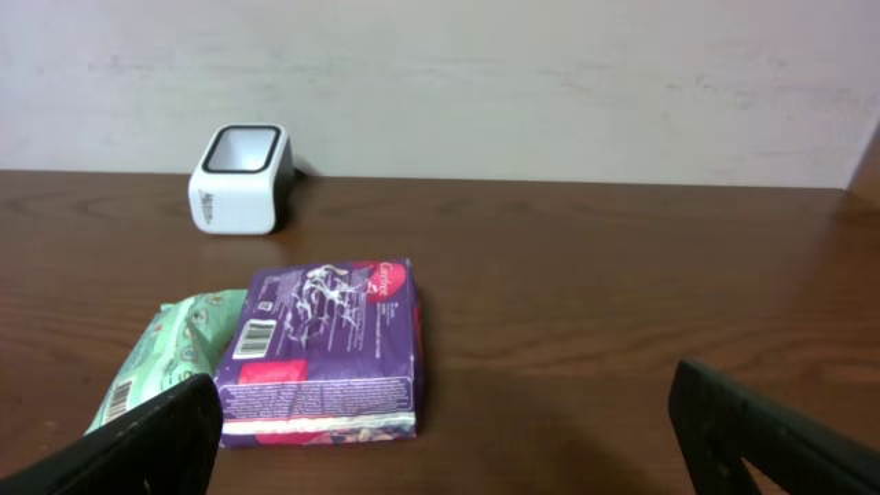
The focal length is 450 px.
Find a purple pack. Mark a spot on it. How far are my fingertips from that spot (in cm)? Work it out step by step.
Where the fingertips would meet: pixel (435, 409), depth ≈ 9.5 cm
Purple pack: pixel (319, 373), depth ≈ 24.5 cm
Ahead = object depth − fingertip depth = 24.5 − 9.5 = 15.0 cm
Right of the fingertips ≈ -6.4 cm
Down from the fingertips ≈ 3.5 cm
Distance = √(ahead² + right² + down²) = √(15.0² + (-6.4)² + 3.5²) = 16.7 cm
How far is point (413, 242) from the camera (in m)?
0.466
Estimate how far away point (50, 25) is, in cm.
51.9
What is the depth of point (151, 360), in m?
0.278
